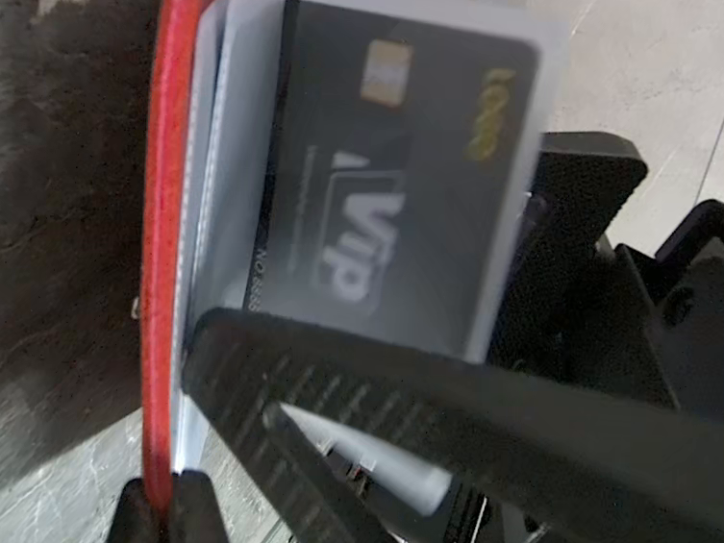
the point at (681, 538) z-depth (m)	0.087
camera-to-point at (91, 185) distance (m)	0.106
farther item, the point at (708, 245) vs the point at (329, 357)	point at (708, 245)
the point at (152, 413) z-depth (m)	0.093
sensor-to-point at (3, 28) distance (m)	0.075
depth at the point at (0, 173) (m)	0.084
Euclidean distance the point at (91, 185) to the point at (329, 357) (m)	0.049
